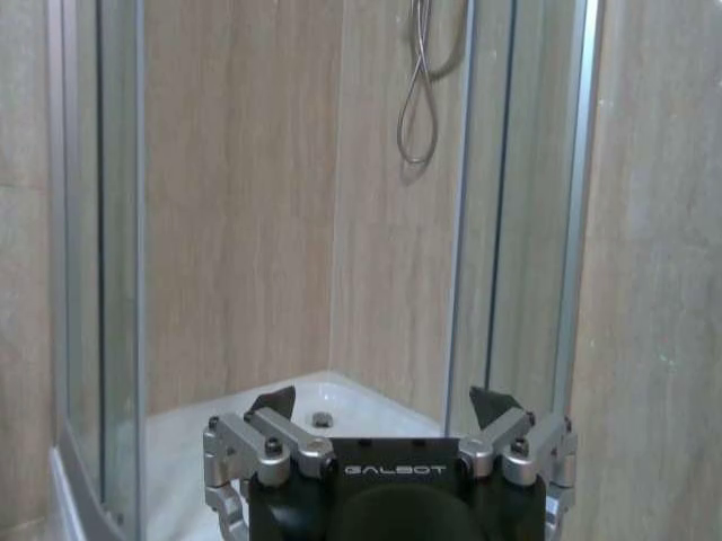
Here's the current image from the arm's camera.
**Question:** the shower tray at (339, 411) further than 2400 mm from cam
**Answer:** no

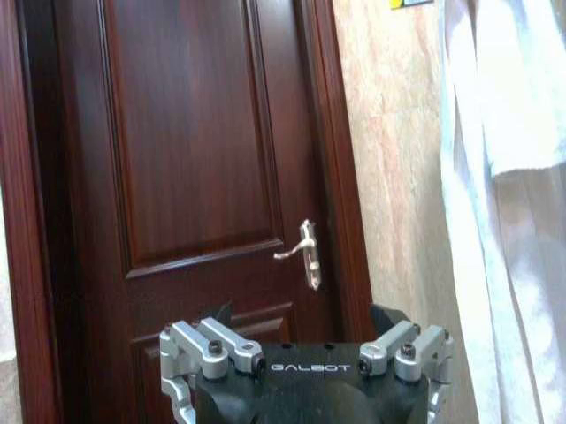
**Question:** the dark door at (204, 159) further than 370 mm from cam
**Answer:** yes

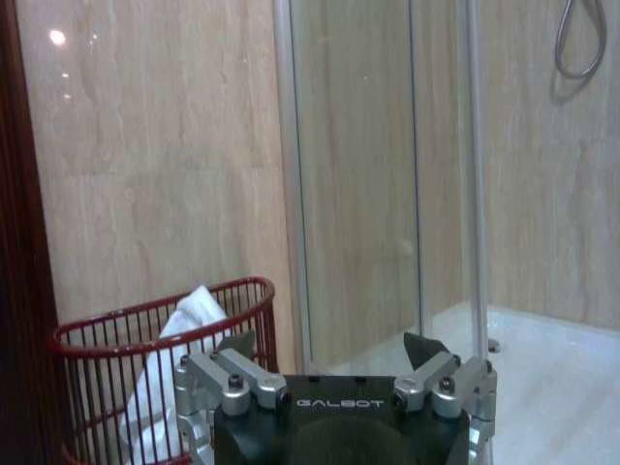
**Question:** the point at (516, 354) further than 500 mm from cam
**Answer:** yes

